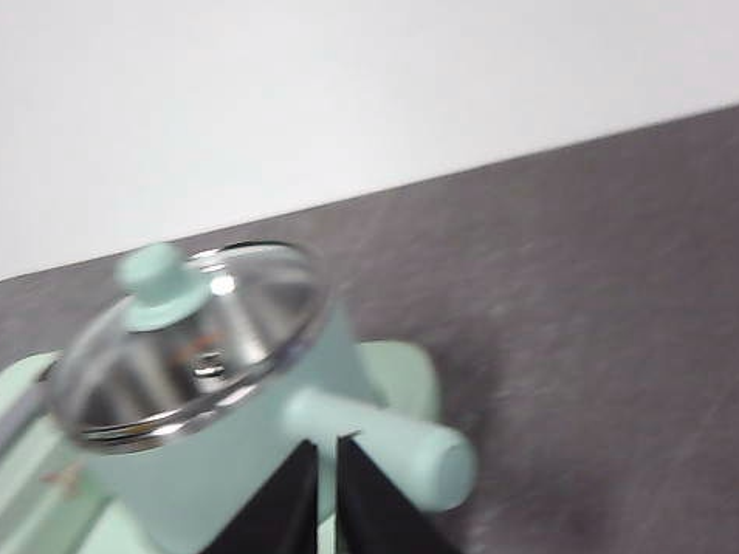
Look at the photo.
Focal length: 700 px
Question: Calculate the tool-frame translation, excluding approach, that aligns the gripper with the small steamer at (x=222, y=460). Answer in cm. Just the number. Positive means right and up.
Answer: [-4.5, -10.4]

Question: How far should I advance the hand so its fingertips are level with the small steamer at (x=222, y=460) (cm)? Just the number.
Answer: 15.2

